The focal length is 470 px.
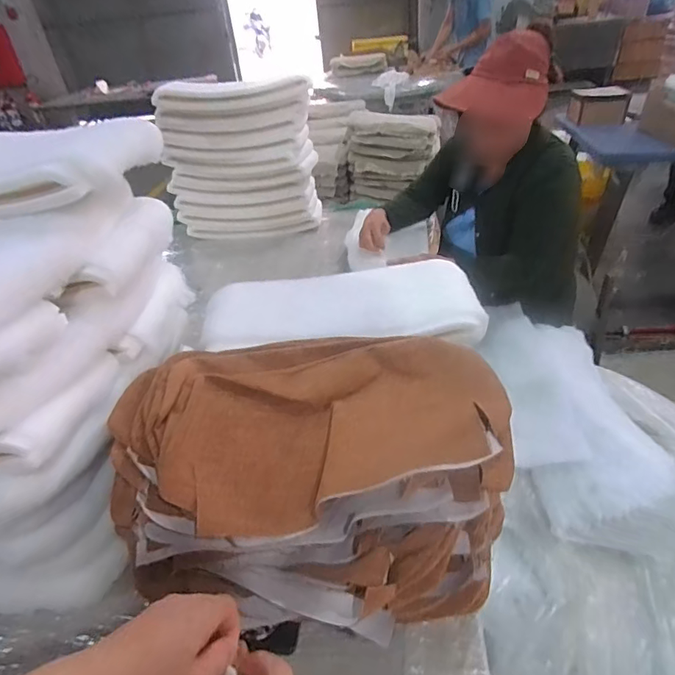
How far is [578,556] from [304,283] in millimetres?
692

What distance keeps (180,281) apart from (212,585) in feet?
1.493

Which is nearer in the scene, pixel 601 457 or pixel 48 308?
pixel 48 308

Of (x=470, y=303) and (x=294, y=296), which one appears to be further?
(x=294, y=296)

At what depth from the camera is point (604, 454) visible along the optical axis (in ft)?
2.910

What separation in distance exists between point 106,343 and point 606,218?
2.195 m

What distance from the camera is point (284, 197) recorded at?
60.08 inches

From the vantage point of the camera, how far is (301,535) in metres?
0.518

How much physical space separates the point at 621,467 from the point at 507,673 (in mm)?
416

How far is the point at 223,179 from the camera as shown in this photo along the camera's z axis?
155.0 centimetres

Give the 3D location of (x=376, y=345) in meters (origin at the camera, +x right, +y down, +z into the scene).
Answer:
(0.058, 0.013, 0.711)

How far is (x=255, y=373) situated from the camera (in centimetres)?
67.8

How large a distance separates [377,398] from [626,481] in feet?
1.799

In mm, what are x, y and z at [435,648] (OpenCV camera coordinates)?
(124, 393, 599)

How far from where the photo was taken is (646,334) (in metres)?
2.082

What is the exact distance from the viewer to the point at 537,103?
45.24 inches

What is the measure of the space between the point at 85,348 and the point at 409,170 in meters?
2.073

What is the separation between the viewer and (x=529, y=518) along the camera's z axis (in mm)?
914

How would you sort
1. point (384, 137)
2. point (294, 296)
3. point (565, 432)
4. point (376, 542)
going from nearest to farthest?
point (376, 542) → point (294, 296) → point (565, 432) → point (384, 137)

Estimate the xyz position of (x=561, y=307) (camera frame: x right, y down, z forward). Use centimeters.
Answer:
(67.1, -8.9, 141.7)

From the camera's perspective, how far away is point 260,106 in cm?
139.4

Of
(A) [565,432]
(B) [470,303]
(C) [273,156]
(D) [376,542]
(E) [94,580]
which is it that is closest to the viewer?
(D) [376,542]

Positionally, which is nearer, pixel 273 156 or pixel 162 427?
pixel 162 427
